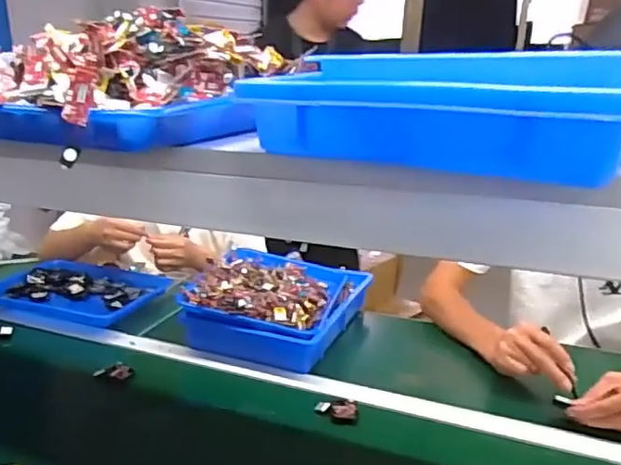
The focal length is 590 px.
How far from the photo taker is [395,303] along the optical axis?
8.869 feet

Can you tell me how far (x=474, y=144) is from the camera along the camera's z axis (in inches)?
12.04

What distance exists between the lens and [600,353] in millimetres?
1090

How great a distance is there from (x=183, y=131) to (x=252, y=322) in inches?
23.07

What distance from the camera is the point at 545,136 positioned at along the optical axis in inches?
11.53

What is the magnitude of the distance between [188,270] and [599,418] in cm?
81.4

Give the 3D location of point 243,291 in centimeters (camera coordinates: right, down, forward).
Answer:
(-11.4, 9.9, 98.9)

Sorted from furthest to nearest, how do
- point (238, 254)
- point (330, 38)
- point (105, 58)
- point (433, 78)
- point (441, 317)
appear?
point (330, 38) > point (238, 254) > point (441, 317) > point (105, 58) > point (433, 78)

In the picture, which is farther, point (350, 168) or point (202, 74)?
point (202, 74)

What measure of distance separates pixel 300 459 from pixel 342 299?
1.408 feet

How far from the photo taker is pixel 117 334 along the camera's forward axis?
3.151 ft

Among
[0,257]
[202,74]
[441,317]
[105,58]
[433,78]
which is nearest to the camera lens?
[433,78]

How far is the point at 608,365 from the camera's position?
1.090m

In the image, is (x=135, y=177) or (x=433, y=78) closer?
(x=433, y=78)

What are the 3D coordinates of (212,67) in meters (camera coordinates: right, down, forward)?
(-0.073, -0.120, 0.440)

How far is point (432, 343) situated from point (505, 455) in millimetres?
281

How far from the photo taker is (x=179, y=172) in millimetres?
394

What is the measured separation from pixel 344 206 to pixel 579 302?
31.18 inches

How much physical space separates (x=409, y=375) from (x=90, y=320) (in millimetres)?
550

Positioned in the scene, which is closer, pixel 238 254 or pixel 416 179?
pixel 416 179

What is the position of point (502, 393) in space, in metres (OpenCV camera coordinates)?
(0.291, 0.249, 0.940)

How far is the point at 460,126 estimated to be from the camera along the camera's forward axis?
0.304 m

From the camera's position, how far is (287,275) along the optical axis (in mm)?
1128
